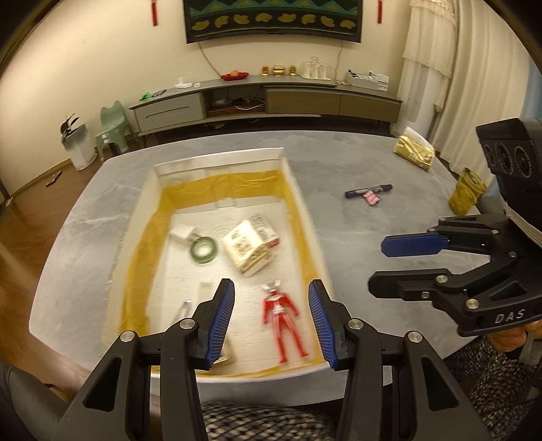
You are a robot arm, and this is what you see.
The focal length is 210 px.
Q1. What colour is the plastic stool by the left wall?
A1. The plastic stool is pale green.

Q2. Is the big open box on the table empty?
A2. No, the big open box has several items inside it.

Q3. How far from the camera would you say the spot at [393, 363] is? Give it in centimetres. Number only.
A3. 6.3

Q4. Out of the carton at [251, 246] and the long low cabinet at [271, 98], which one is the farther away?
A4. long low cabinet

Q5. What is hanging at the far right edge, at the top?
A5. A white curtain.

